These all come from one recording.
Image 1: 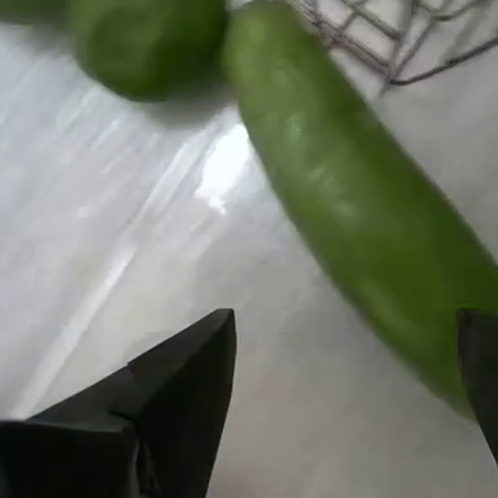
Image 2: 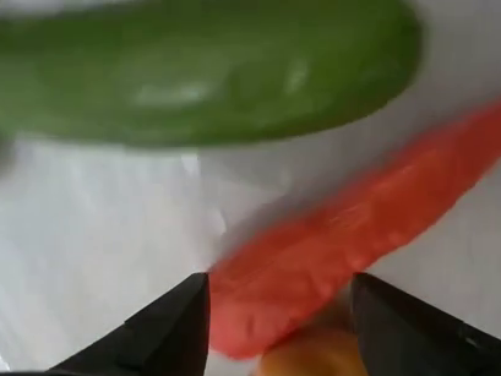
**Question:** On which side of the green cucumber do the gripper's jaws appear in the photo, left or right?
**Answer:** Right

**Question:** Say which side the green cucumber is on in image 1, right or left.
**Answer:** Right

